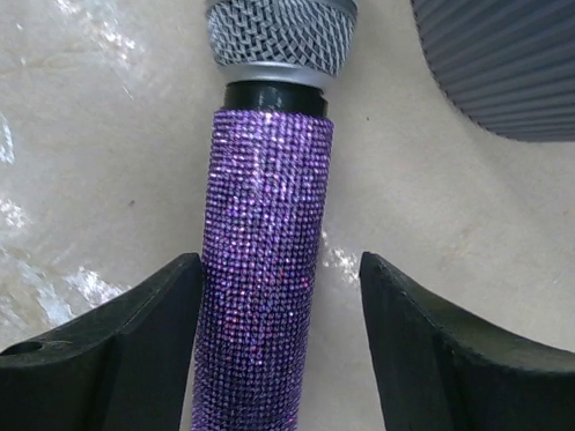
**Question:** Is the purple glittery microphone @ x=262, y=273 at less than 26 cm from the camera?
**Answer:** Yep.

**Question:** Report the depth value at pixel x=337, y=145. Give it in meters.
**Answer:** 0.184 m.

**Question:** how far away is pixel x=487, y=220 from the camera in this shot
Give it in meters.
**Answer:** 0.195 m.

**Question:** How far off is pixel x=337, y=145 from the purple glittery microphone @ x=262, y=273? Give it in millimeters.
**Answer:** 71 mm.

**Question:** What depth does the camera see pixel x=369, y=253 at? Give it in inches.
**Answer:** 5.8 in.

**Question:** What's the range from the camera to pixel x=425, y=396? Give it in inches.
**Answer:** 3.3 in.

